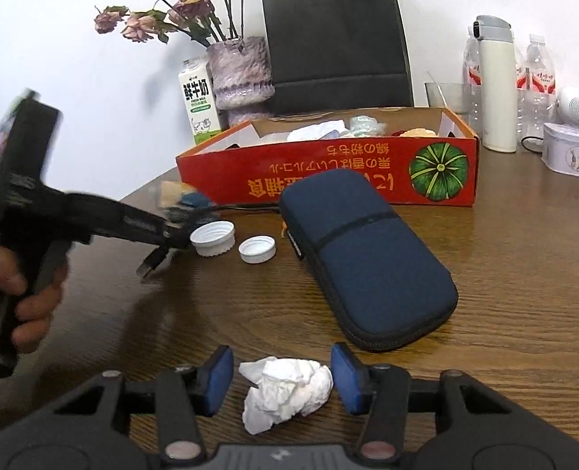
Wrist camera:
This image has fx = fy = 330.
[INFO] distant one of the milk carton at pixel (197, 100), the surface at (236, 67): The milk carton at pixel (197, 100).
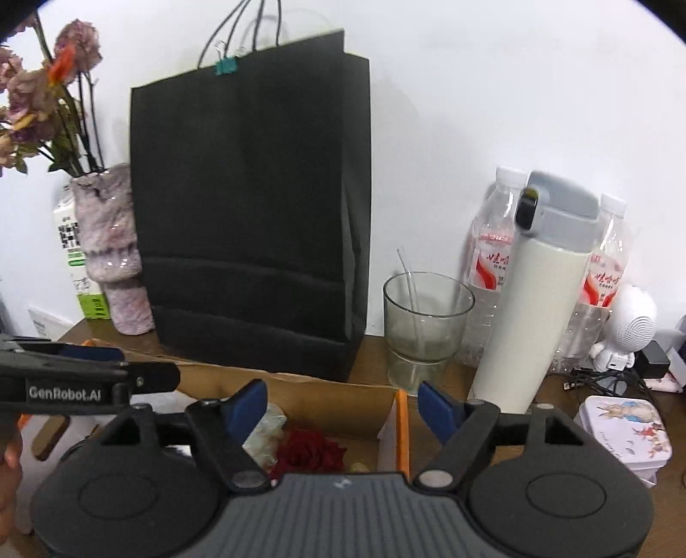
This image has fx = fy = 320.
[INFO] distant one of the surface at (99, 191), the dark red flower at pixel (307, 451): The surface at (99, 191).
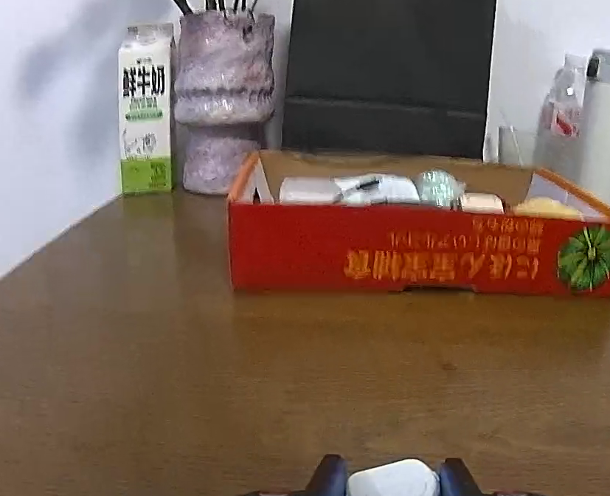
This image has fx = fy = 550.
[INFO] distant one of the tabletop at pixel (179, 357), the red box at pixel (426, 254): The red box.
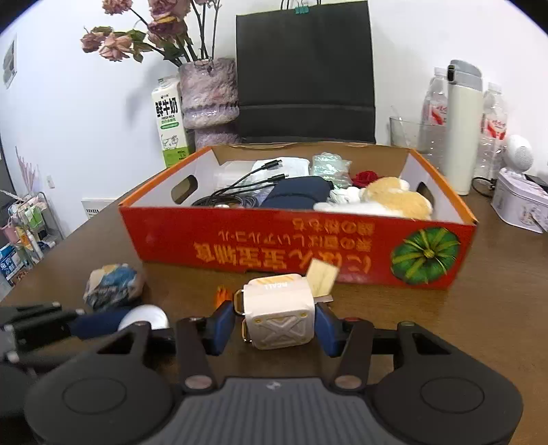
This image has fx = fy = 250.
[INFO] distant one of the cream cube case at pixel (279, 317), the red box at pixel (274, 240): The red box.
